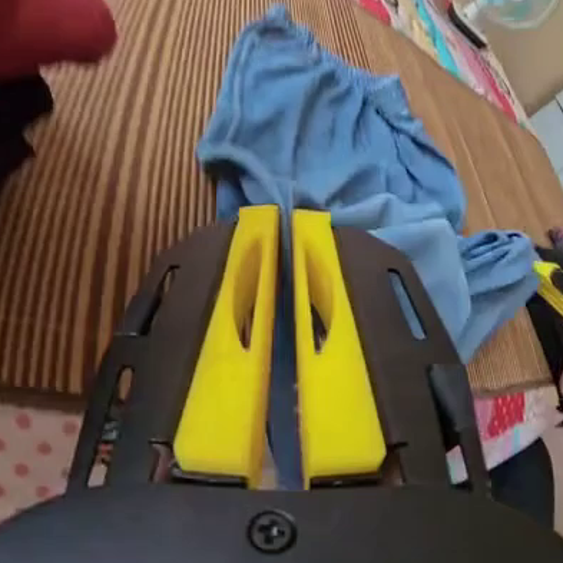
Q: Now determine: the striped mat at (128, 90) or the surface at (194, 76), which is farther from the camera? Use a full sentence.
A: When the striped mat at (128, 90) and the surface at (194, 76) are compared by camera distance, the farther is the surface at (194, 76).
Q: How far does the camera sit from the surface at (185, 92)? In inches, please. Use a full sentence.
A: The surface at (185, 92) sits 16.4 in from the camera.
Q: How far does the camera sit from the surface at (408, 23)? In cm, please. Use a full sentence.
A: From the viewpoint of this photo, the surface at (408, 23) is 100.2 cm away.
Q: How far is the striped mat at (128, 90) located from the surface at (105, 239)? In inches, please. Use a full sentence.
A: The distance from the striped mat at (128, 90) to the surface at (105, 239) is 6.7 in.
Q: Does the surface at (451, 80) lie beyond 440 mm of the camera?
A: Yes.
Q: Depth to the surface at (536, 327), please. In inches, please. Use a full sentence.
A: The surface at (536, 327) lies at roughly 28.8 in from the camera.
